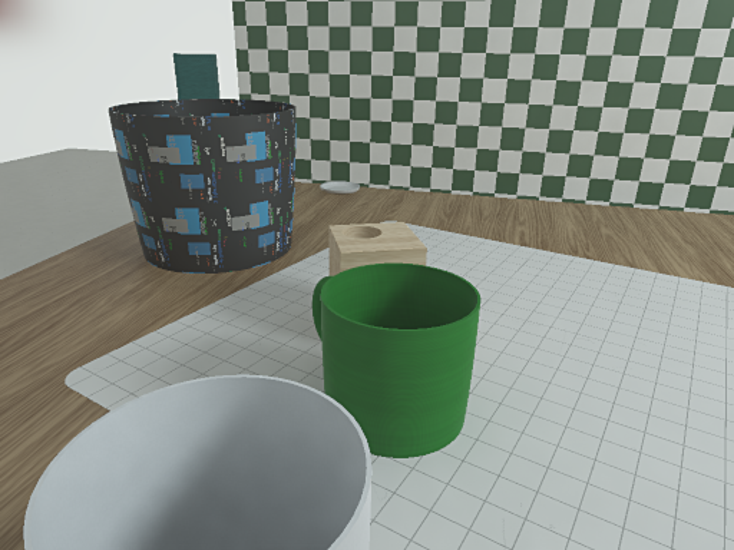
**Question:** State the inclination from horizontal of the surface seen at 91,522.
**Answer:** around 89°

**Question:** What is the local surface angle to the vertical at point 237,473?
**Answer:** around 2°

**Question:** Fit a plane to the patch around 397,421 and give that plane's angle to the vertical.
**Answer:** around 2°

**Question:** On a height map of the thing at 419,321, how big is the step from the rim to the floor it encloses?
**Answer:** around 7.4 centimeters

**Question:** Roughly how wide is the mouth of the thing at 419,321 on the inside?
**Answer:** around 8.3 centimeters

